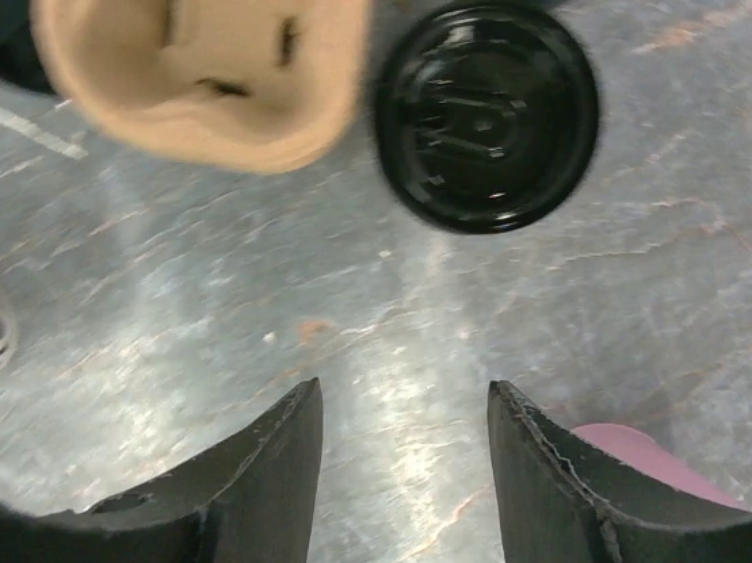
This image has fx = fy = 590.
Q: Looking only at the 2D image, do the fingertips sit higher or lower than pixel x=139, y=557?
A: higher
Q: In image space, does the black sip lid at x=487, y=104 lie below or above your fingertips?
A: above
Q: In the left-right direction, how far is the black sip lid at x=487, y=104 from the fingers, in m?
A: right 0.032 m
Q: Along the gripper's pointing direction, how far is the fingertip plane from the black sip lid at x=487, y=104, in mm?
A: about 137 mm
